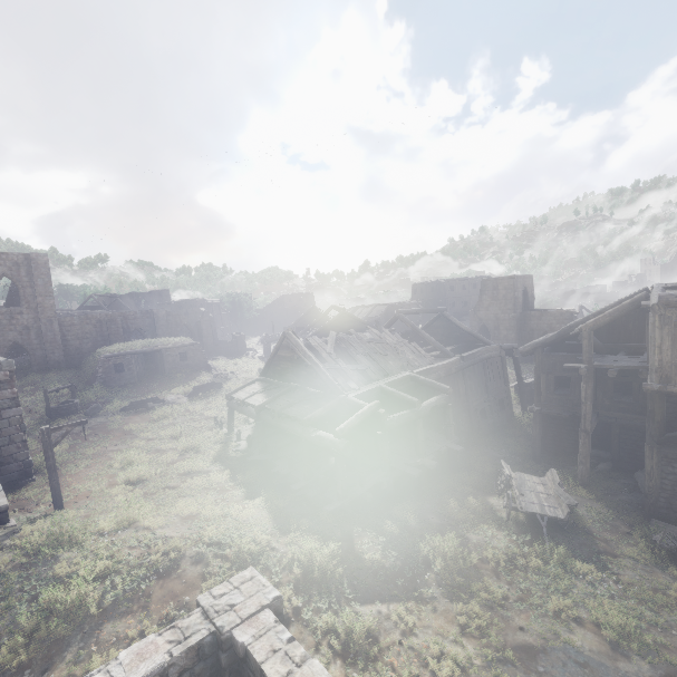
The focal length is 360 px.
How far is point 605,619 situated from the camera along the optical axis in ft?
30.7

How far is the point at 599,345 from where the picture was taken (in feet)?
54.2

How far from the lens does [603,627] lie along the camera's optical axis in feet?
30.4

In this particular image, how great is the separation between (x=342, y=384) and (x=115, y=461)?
12.7m

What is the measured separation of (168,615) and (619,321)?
24.1m

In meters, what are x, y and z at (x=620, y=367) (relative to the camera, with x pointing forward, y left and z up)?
(14.36, -11.30, -1.18)

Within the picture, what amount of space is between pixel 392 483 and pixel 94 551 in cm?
1063

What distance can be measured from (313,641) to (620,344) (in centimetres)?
1899

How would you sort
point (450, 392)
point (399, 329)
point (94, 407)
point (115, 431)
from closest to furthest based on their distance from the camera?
point (450, 392) → point (115, 431) → point (94, 407) → point (399, 329)

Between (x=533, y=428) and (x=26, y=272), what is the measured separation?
139 feet

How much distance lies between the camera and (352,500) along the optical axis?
13.9 metres

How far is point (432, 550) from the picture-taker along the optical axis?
1131 cm

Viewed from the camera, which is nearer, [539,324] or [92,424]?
[92,424]

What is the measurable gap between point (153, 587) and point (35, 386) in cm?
2807

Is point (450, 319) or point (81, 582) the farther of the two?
point (450, 319)

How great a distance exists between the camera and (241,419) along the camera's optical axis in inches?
988

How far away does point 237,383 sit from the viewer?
3193 centimetres

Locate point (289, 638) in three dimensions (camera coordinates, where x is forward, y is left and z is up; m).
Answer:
(6.37, 0.88, -5.38)

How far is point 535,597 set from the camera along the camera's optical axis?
33.3 ft

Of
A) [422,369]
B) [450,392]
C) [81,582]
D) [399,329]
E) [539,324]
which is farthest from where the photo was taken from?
[399,329]

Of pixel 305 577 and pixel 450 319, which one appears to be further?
pixel 450 319

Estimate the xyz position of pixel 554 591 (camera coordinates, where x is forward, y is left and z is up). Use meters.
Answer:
(10.36, -6.27, -7.36)

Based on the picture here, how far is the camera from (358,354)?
20644 millimetres
